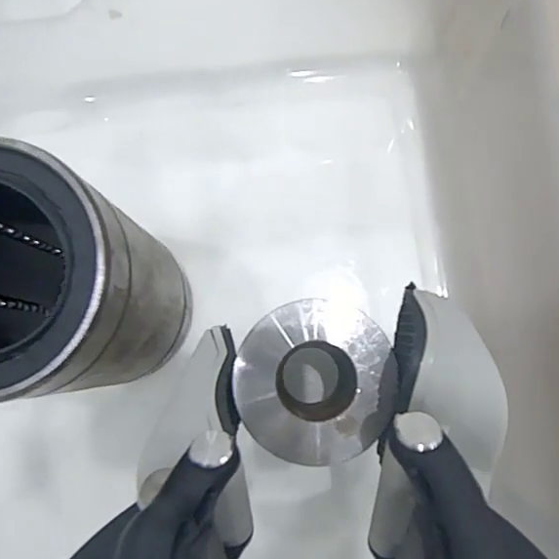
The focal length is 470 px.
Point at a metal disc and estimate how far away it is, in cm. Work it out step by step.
Position in the image: (304, 407)
Opposite edges: (315, 299), (315, 465)
Apparent size = 465 − 299 = 166 px
True size ≈ 3.9 cm
Distance = focal length × true size ÷ apparent size = 470 × 3.9 ÷ 166 = 11.0 cm
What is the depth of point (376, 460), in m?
0.15
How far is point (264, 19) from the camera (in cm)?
13.8
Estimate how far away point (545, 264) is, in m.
0.10
